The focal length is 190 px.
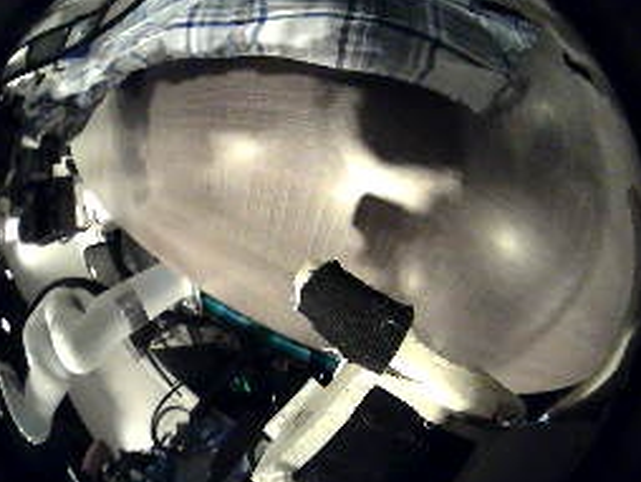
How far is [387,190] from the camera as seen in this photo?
0.335 ft

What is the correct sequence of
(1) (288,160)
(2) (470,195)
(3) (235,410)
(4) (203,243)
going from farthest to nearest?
1. (3) (235,410)
2. (4) (203,243)
3. (1) (288,160)
4. (2) (470,195)

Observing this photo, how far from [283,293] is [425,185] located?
13.1cm

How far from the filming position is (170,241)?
0.637 ft

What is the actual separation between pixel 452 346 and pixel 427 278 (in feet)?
0.232

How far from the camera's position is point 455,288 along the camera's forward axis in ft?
0.351

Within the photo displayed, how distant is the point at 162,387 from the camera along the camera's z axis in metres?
2.352

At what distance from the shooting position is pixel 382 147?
0.095 metres

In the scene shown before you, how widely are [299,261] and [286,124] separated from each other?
3.66 inches

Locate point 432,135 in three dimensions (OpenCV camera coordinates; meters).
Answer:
(0.059, -0.055, 0.084)

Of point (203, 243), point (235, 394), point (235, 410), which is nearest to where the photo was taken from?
point (203, 243)

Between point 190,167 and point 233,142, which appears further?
point 190,167

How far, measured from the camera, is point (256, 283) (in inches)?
6.43

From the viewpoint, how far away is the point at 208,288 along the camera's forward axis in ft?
0.647

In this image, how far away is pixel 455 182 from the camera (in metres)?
0.088

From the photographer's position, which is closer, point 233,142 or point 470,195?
point 470,195

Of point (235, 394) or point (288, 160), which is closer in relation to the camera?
point (288, 160)

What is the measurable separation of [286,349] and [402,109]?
0.387 meters

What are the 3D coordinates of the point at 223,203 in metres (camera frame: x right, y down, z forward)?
(-0.079, -0.032, 0.143)

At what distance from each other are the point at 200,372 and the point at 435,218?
481mm

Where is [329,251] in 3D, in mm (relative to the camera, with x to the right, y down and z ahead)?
(6, 7, 127)

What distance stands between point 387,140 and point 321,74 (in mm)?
54

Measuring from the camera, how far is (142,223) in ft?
0.695
